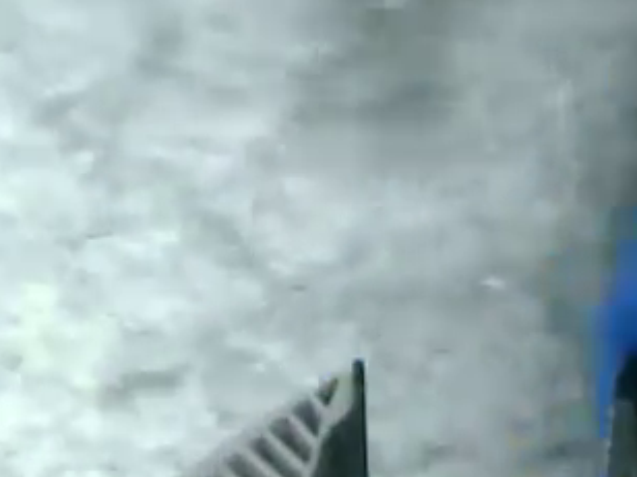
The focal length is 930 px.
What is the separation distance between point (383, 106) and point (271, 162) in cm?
1.9

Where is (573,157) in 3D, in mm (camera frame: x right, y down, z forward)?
(38, -12, 135)

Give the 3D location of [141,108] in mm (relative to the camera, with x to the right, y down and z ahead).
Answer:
(-25, -19, 140)

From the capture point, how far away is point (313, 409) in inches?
4.83

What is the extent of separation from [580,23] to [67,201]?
8.2cm

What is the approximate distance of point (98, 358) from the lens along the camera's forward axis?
0.17 m

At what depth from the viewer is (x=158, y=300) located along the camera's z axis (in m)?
0.16

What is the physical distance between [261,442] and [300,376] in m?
0.05

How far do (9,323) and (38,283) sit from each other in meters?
0.01

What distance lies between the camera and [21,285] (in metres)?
0.16

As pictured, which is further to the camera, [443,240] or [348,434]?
[443,240]

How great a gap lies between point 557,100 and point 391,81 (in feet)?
0.08

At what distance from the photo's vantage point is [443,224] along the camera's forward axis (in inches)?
5.67

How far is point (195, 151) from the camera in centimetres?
14.3

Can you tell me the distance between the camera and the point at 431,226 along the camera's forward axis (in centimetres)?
14.5

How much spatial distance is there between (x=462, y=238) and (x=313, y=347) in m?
0.03

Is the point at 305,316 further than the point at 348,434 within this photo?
Yes

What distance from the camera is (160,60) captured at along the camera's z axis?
135mm

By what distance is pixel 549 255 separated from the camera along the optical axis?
0.475 feet

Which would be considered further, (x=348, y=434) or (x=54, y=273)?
(x=54, y=273)

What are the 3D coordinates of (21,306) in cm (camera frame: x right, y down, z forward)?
(-4.8, 1.1, 16.3)
